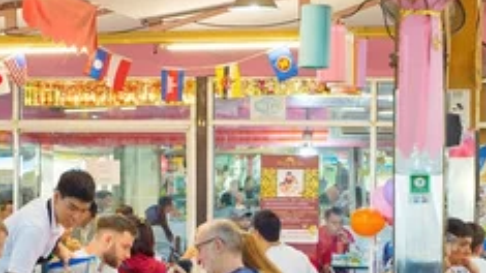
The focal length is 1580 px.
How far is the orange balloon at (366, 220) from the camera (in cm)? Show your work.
Edge pixels: (349, 222), (387, 222)
Actual span ≈ 25.2 cm
Apparent span = 387 - 349 = 38 px
Distance = focal length × actual span / apparent span = 1580 × 25.2 / 38 = 1047.8 cm
